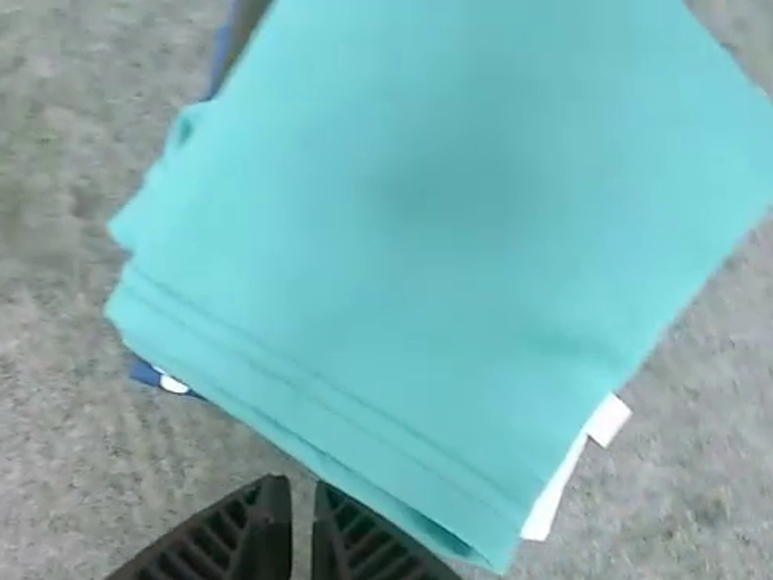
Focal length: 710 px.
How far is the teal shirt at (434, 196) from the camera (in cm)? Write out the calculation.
True size ≈ 13.9 cm
Opposite edges: (243, 54), (647, 354)
Size in pixels = sqrt((647 - 243)^2 + (354 - 54)^2) = 503 px
Distance from the camera = focal length * true size / size in pixels = 710 * 13.9 / 503 = 19.6 cm
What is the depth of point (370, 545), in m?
0.116
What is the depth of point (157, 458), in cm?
27.2
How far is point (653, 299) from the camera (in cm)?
20.0
